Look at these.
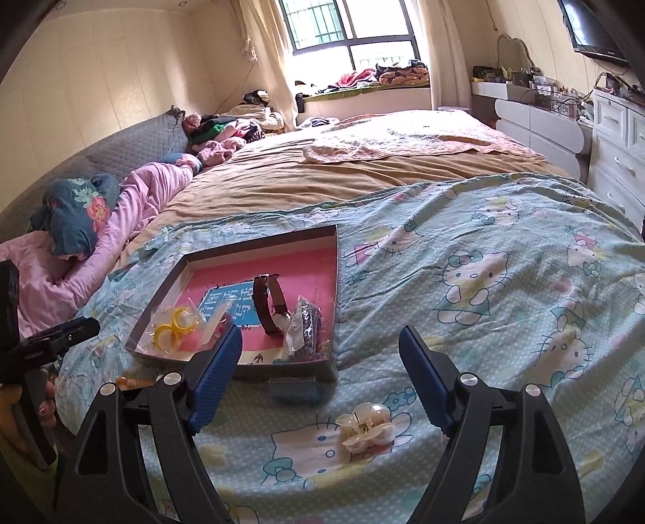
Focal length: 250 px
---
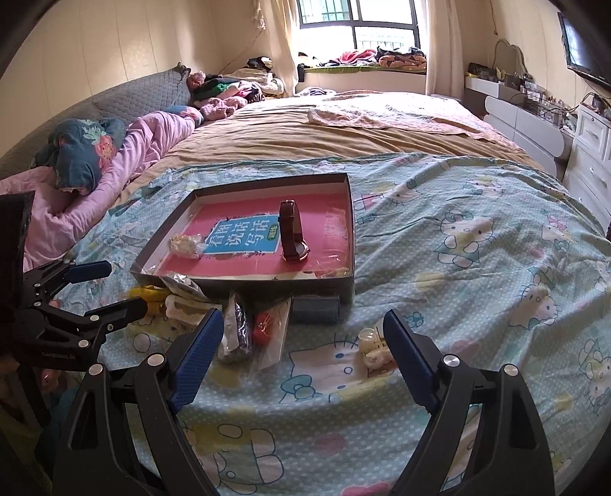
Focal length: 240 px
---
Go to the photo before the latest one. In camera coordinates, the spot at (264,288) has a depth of 9.7 in.
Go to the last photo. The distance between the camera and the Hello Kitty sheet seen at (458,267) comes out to 9.3 in.
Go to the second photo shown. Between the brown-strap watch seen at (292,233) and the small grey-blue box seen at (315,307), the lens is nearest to the small grey-blue box.
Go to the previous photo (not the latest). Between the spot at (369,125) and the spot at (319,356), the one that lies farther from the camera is the spot at (369,125).
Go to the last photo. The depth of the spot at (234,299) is 9.0 in.
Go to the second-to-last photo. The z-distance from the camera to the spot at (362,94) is 88.4 in.
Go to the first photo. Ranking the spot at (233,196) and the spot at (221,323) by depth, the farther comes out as the spot at (233,196).
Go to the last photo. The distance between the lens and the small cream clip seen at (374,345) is 7.1 in.
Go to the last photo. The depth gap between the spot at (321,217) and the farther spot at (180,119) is 26.4 in.
